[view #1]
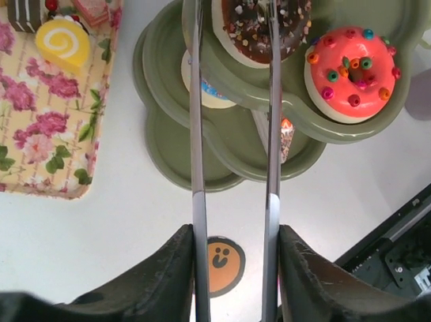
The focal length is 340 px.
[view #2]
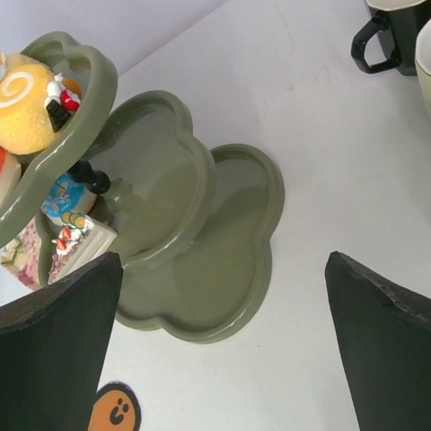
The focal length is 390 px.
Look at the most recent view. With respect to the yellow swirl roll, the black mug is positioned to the right in the frame.
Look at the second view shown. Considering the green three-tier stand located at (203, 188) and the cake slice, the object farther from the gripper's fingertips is the cake slice.
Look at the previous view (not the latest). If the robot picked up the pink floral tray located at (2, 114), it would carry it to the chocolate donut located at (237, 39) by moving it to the right in the frame.
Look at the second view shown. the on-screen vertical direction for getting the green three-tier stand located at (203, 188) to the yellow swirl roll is up
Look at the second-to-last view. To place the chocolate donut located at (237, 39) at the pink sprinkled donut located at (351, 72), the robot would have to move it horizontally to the right in the image.
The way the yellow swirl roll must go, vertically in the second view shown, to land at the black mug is up.
